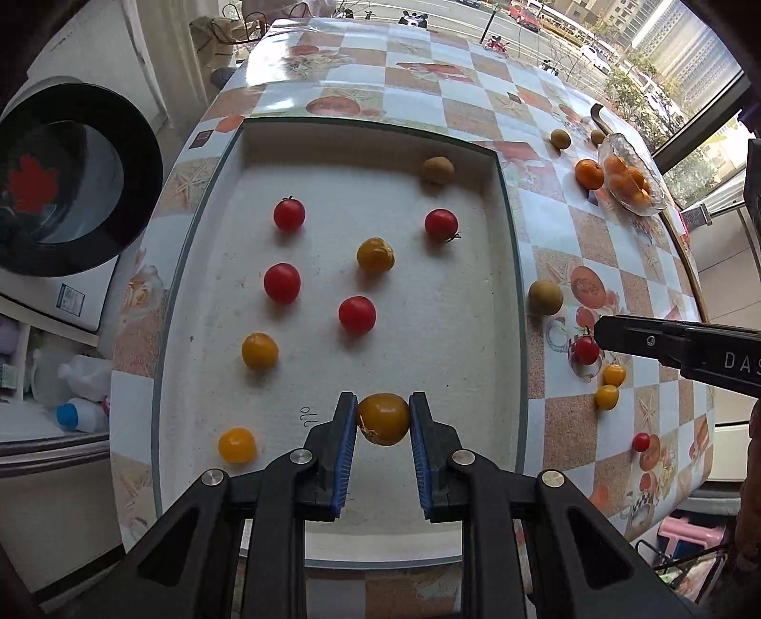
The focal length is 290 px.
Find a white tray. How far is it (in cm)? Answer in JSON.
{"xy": [447, 334], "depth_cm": 18.7}
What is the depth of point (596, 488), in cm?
17.9
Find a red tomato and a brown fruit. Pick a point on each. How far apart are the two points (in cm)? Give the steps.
Red tomato: pixel (281, 278), depth ≈ 15.8 cm
Brown fruit: pixel (381, 413), depth ≈ 10.8 cm
Offset in the image plane ≈ 8.3 cm
Depth offset = 15.8 - 10.8 = 5.0 cm
Distance = √(offset in the image plane² + depth offset²) = √(8.3² + 5.0²) = 9.7 cm
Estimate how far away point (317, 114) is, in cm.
22.2
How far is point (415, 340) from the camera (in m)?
0.181
